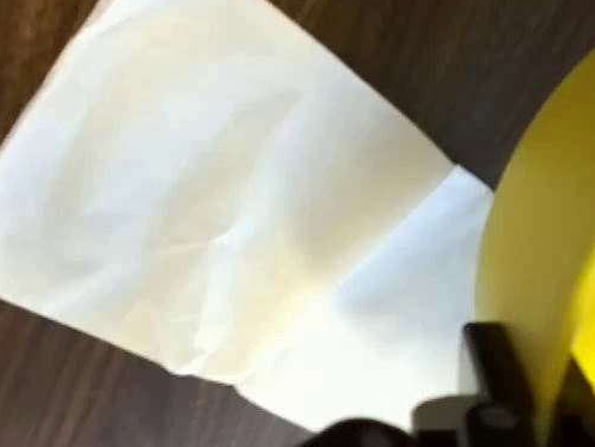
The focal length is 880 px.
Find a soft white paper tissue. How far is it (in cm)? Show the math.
Pixel: (216, 213)
Edges: (159, 362), (358, 78)
Size in pixels = sqrt((358 - 159)^2 + (362 - 78)^2) = 347 px
Physical size ≈ 11.9 cm
Distance from the camera = focal length * physical size / size in pixels = 880 * 11.9 / 347 = 30.2 cm
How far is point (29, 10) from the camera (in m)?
0.226
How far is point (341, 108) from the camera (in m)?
0.276
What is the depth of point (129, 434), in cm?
33.3
